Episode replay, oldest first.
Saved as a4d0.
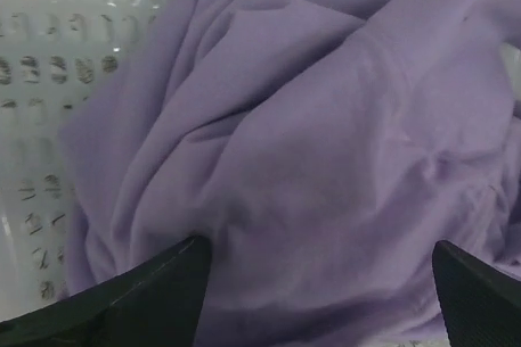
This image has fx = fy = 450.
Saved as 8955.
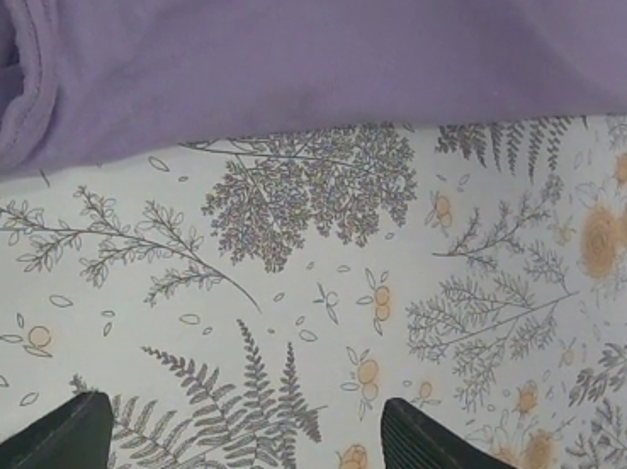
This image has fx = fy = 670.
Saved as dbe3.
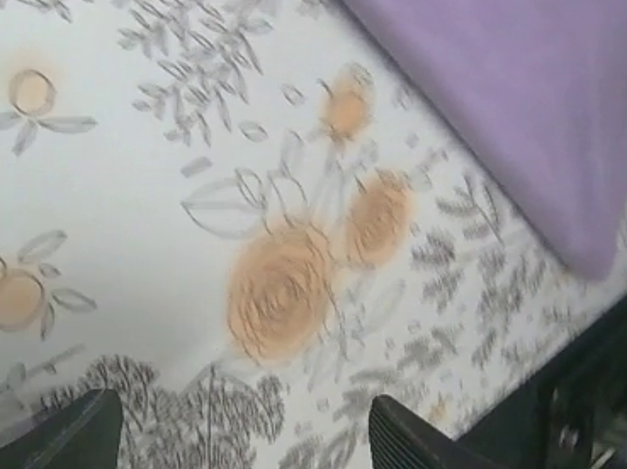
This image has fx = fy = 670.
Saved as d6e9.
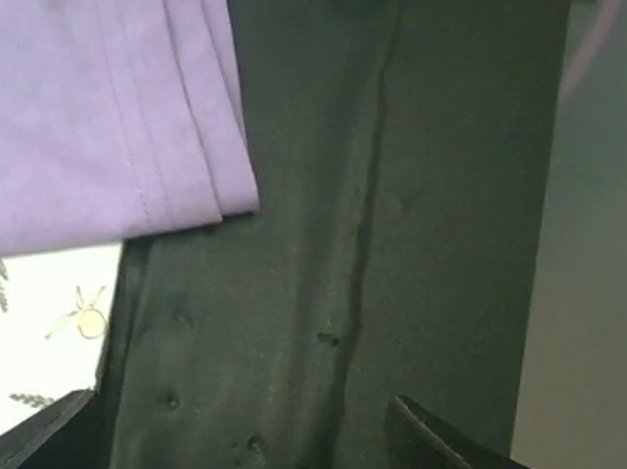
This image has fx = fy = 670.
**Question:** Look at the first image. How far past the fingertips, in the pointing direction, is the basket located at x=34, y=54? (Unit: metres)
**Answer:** 0.072m

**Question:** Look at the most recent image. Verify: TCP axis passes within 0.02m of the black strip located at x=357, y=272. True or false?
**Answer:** false

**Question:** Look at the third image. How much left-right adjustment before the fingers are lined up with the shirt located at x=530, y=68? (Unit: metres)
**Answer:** right: 0.102m

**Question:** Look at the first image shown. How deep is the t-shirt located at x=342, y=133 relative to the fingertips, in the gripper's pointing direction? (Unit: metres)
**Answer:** 0.026m

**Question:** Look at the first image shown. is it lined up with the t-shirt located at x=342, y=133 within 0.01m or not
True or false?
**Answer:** false

